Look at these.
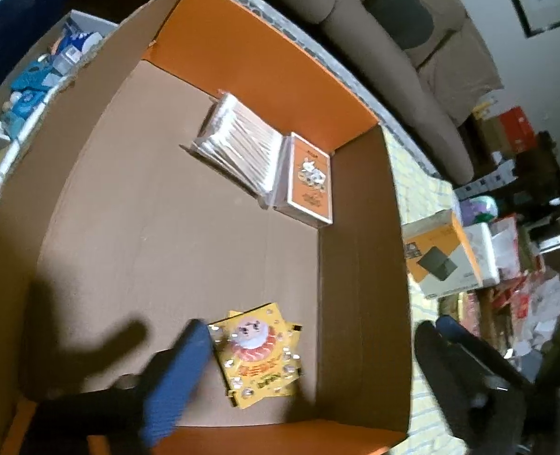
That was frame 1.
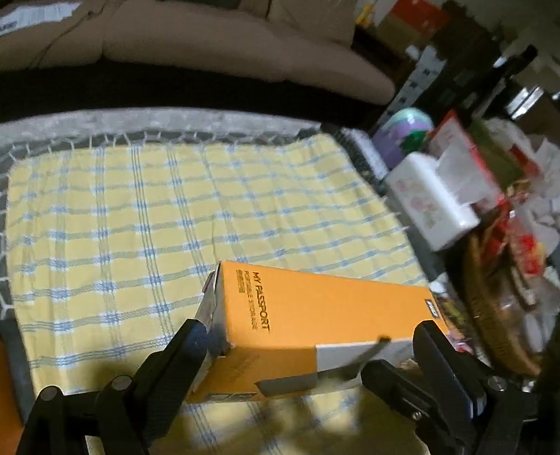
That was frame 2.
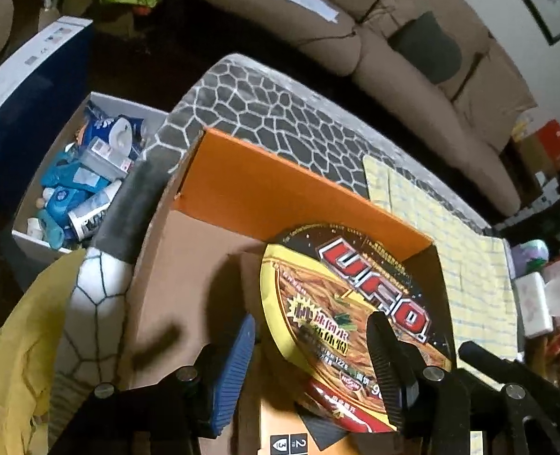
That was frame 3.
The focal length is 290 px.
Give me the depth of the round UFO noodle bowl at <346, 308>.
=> 16.9 cm.
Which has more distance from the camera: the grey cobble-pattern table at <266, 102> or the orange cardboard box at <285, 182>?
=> The grey cobble-pattern table.
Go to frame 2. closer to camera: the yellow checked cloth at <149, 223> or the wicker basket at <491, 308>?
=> The yellow checked cloth.
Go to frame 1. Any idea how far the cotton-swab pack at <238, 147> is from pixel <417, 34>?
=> 139.4 cm.
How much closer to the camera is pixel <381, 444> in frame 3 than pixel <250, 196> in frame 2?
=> 17.6 cm.
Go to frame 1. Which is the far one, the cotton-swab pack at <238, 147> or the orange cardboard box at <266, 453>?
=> The cotton-swab pack.
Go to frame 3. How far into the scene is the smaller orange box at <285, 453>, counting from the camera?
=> 14.5 cm.
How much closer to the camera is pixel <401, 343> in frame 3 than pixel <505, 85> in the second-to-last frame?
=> 197.4 cm.
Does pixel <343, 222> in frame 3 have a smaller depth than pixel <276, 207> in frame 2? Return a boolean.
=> True
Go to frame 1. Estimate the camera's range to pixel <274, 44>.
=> 20.8 cm.
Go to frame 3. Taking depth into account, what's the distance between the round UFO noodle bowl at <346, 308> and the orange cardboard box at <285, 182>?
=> 9.6 cm.
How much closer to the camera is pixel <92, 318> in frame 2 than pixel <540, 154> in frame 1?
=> 150.1 cm.
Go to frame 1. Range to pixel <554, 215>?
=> 219.1 cm.
